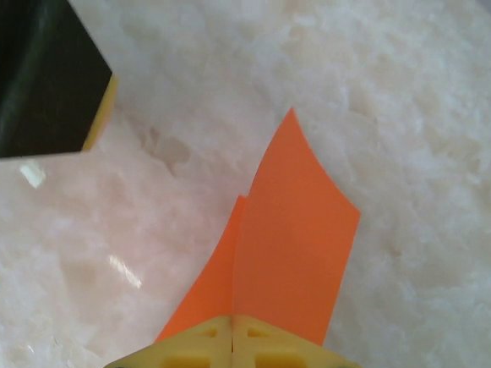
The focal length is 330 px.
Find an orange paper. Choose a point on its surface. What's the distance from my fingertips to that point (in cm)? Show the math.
Where the fingertips would meet: pixel (234, 332), depth: about 9.3 cm
Orange paper: pixel (275, 266), depth: about 26.7 cm
Ahead = object depth - fingertip depth = 26.7 - 9.3 = 17.4 cm
Right of the fingertips: about 3.5 cm
Down from the fingertips: about 1.3 cm
Total distance = sqrt(ahead^2 + right^2 + down^2) = sqrt(17.4^2 + 3.5^2 + 1.3^2) = 17.8 cm
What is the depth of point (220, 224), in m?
0.27
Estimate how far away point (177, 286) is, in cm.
24.9
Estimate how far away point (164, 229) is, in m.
0.26
